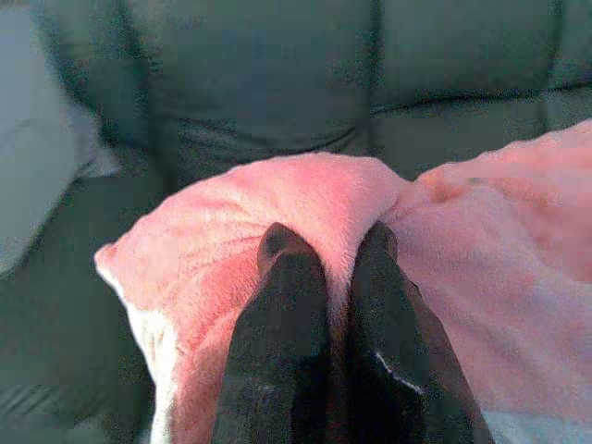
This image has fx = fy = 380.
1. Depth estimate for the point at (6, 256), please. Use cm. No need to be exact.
44
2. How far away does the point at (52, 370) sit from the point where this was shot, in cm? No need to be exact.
39
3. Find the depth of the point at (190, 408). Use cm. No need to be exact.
7
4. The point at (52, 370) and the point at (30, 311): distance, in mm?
77
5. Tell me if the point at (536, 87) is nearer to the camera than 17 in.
No
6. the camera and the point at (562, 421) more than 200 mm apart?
No
